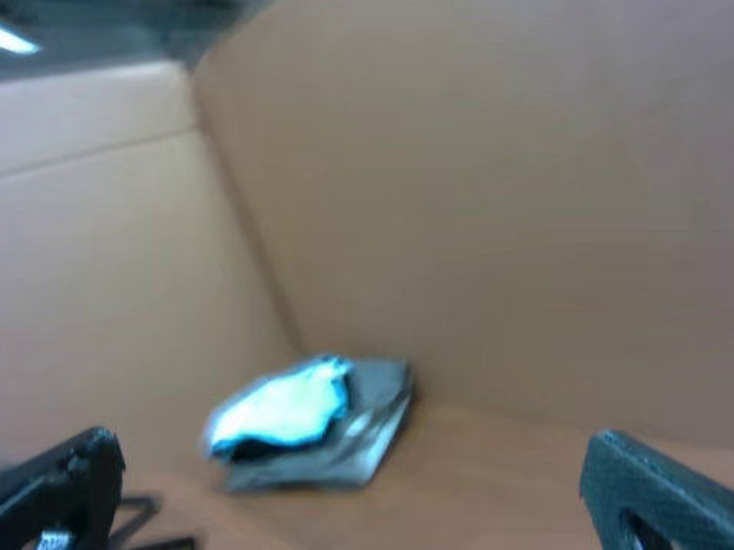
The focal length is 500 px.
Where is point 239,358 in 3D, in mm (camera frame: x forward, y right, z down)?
(1088, -283, 184)

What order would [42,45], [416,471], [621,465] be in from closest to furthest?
[621,465] → [416,471] → [42,45]

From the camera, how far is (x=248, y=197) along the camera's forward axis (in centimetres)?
108.2

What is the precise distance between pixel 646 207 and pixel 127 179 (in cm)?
90.5

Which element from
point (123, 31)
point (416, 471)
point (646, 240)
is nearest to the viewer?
point (646, 240)

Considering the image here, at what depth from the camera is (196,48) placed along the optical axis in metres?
1.03

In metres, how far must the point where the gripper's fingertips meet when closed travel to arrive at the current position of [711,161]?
0.56

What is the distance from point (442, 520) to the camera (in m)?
0.60

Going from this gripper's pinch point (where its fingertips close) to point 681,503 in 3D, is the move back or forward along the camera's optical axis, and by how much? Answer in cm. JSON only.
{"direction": "back", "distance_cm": 2.5}

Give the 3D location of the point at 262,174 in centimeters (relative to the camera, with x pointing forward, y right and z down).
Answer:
(101.8, -21.7, -20.7)

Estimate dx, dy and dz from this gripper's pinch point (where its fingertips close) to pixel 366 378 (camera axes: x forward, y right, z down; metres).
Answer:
(0.814, 0.001, 0.154)

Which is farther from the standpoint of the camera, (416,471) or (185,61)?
(185,61)

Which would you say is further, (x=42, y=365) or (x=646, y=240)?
(x=42, y=365)

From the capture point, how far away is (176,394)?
1000 millimetres

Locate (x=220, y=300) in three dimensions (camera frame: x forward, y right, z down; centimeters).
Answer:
(107.7, -32.1, 5.5)

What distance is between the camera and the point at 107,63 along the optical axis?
975mm

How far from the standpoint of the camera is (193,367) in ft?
3.37

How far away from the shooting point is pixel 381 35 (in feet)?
2.35

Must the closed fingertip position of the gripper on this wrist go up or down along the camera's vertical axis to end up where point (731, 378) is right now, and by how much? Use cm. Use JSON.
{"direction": "down", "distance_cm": 8.0}

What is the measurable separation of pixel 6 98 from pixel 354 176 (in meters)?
0.64

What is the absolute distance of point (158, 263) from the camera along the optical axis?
3.288ft

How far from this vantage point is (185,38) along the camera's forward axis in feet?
3.44

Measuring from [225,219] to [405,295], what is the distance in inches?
18.95

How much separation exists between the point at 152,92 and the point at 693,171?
0.98 meters

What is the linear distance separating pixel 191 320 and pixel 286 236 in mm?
268

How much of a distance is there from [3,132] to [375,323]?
0.75 meters

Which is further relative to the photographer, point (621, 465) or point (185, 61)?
point (185, 61)
